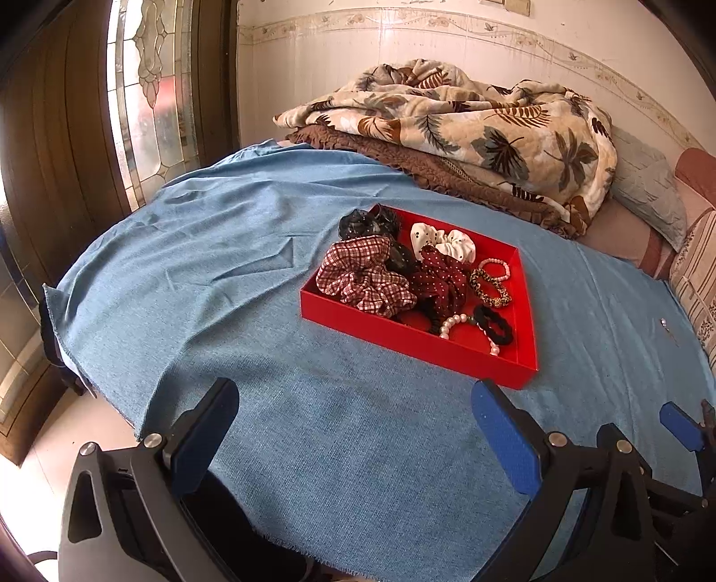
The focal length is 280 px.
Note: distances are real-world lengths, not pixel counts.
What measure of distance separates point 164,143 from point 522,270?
1.140 m

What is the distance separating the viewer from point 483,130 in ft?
1.562

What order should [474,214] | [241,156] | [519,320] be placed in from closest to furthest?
1. [519,320]
2. [474,214]
3. [241,156]

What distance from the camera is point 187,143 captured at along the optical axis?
802mm

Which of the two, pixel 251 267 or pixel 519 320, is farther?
pixel 251 267

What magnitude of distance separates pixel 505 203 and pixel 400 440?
22.99 inches

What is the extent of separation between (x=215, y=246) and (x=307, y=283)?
19.1 cm

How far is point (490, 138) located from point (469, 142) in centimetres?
5.1

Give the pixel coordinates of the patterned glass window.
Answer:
(148, 90)

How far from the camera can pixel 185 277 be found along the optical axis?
299 millimetres

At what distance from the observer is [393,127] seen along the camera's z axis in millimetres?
550

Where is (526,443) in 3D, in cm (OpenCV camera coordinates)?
(5.2, 4.3, 6.3)

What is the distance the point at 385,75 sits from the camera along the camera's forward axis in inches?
26.66

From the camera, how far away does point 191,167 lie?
0.873 meters

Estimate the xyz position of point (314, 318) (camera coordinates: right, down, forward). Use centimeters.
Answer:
(-4.0, 1.8, 26.7)

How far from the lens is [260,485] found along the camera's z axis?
159mm

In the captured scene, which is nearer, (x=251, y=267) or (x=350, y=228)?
(x=350, y=228)

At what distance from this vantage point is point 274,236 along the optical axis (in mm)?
383
